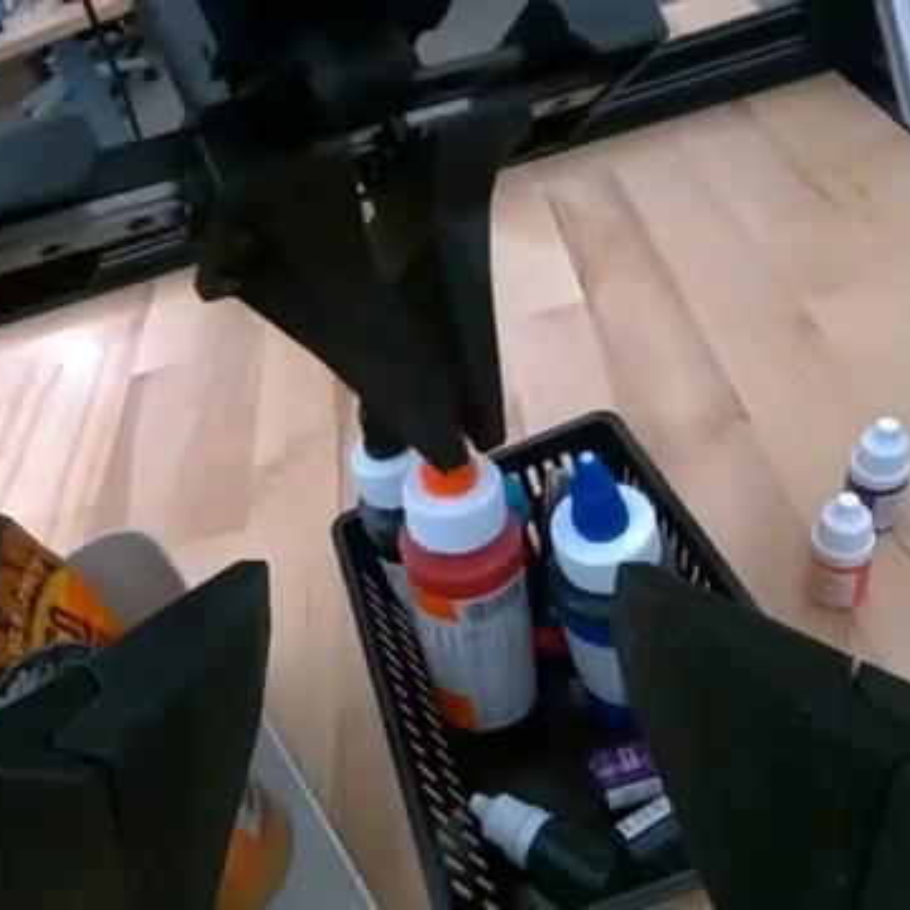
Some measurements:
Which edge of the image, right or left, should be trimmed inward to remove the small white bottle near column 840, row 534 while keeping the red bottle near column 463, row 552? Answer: Right.
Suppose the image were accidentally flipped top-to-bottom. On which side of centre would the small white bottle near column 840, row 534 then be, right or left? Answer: Right.
